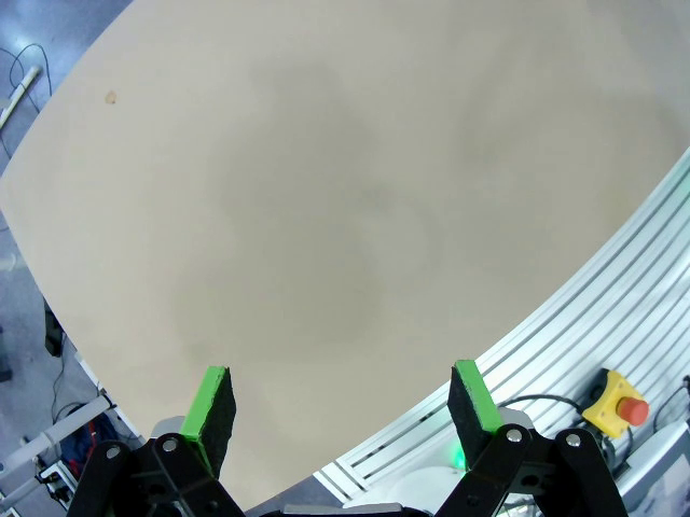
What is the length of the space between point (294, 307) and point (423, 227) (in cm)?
14.7

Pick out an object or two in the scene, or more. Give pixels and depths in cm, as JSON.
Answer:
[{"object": "emergency stop button", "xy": [620, 405], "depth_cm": 42.4}]

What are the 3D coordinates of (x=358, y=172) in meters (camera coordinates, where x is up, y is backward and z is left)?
(0.087, -0.366, -0.014)

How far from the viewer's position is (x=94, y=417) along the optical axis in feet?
4.255

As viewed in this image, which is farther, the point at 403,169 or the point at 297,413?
the point at 297,413

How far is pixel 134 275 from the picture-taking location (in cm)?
39.9

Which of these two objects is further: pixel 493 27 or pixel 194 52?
pixel 194 52

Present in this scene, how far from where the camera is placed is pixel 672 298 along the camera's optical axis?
1.532 ft

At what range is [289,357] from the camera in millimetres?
389

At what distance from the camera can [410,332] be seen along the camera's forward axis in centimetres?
37.5

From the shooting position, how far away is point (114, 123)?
1.269 feet

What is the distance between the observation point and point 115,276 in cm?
40.2

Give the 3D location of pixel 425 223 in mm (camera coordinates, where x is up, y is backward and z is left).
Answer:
(39, -364, -77)

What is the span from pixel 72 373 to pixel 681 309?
2.017 meters

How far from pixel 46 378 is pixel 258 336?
5.665ft

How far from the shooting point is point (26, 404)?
4.762 feet

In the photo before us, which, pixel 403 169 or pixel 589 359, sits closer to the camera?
pixel 403 169

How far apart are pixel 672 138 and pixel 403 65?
33.0 centimetres
